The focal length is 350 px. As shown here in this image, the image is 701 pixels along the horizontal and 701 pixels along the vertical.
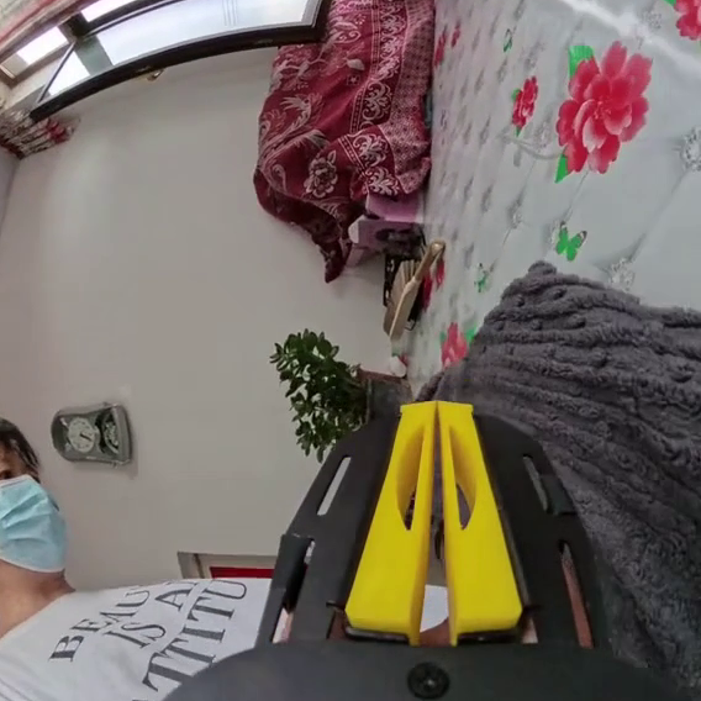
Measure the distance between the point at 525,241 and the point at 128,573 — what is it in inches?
85.49

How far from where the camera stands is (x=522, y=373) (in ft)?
0.756

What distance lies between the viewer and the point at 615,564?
129mm

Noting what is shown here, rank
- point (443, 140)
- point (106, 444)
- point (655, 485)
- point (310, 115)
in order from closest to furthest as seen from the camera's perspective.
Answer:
point (655, 485)
point (443, 140)
point (310, 115)
point (106, 444)

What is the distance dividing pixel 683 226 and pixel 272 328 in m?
1.415

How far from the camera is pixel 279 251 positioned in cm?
146.3

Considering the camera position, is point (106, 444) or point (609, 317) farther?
point (106, 444)

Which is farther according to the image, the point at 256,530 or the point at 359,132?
the point at 256,530

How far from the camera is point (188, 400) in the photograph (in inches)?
56.79

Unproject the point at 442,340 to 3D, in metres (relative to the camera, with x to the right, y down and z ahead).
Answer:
(0.198, -0.026, 0.737)

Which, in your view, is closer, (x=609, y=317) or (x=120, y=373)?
(x=609, y=317)

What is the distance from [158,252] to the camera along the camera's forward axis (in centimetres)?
144.8

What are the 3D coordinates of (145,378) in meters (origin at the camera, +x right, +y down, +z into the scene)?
(-0.927, 0.089, 1.440)

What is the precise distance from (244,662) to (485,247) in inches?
21.45

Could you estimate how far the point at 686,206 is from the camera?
0.138m

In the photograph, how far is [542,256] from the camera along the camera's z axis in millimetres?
324

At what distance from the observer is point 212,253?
57.38 inches

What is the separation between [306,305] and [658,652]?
1.454 meters

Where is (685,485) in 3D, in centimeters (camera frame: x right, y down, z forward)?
(13.7, 5.0, 9.0)

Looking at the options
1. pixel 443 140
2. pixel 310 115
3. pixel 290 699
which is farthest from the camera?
pixel 310 115

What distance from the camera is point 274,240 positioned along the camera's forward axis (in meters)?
1.464

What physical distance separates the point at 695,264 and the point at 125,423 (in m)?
1.837

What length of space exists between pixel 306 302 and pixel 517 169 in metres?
1.137
